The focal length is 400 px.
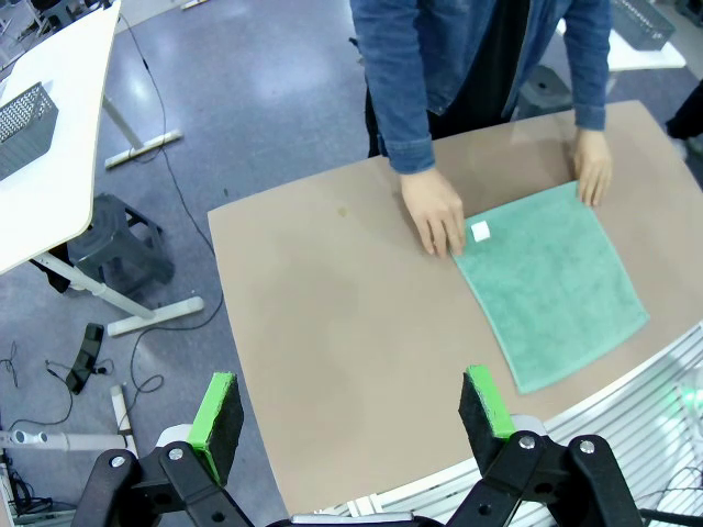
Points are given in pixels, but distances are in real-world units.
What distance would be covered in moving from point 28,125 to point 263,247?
0.833 meters

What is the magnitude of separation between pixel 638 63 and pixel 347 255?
118.2cm

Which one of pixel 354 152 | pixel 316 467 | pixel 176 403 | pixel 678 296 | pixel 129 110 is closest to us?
pixel 316 467

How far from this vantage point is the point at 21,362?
1579 mm

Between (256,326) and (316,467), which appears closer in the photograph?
(316,467)

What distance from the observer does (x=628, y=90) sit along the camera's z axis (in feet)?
6.681

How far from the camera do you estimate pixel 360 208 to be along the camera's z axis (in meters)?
0.764

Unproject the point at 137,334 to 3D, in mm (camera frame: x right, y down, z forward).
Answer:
(-962, 291, 1611)

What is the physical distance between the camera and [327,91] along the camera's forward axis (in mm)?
2045

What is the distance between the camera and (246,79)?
6.971 feet

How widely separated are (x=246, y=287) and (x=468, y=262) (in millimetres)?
410

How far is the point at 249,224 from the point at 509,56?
1.962ft

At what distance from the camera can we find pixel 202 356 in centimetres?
156.8

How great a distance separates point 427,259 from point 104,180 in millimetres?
2023

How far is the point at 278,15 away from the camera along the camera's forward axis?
235.3cm

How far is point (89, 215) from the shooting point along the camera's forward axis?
81.2 centimetres

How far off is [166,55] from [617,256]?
2844mm

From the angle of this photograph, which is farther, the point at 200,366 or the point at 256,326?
the point at 200,366

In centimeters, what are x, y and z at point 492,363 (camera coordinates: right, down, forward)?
(24.5, 16.2, 64.6)

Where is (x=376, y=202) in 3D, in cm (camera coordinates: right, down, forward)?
(4.9, -13.1, 76.7)

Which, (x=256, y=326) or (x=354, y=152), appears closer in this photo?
(x=256, y=326)

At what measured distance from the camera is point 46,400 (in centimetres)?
150.9

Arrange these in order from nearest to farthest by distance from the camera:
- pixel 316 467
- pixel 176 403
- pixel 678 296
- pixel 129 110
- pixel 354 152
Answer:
1. pixel 316 467
2. pixel 678 296
3. pixel 176 403
4. pixel 354 152
5. pixel 129 110
